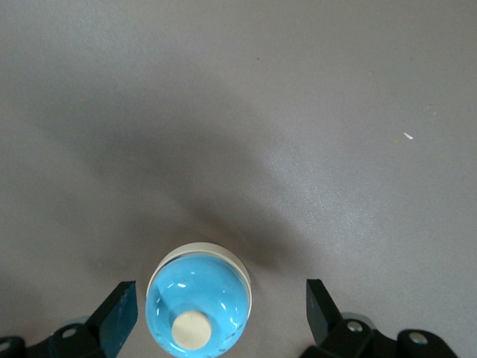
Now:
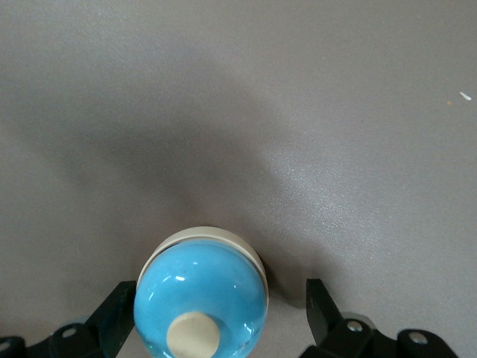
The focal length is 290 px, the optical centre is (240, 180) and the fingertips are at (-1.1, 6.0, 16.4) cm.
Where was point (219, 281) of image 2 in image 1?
[211, 287]
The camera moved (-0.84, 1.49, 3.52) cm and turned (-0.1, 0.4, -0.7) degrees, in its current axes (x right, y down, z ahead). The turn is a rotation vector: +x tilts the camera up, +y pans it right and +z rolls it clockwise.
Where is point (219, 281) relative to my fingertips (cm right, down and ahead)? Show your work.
Match in image 1: (211, 287)
Lens distortion: small
With the camera's turn undone = (211, 287) rotated by (0.1, -0.4, 0.7) degrees = (208, 286)
Parallax in x = 208 − 219 = -11 px
Pixels from centre = 208 − 240 = -32 px
Depth = (focal length × move right − pixels from centre × move ahead) ÷ parallax = (290 × (-0.84) − (-32) × 3.52) ÷ (-11) = (-243.6 − (-112.64)) ÷ (-11) = -130.96 ÷ (-11) = 11.9 cm
Right of the camera = (x − centre x) × depth ÷ focal length = (219 − 240) × 11.9 ÷ 290 = -0.9 cm
Down from the camera = (y − centre y) × depth ÷ focal length = (281 − 180) × 11.9 ÷ 290 = 4.1 cm
From the fingertips = (right, down, depth) − fingertips = (-0.9, 4.1, 11.9) − (-1.1, 6.0, 16.4) = (0.2, -1.9, -4.5) cm
If I closed now, would that point be between the fingertips? no
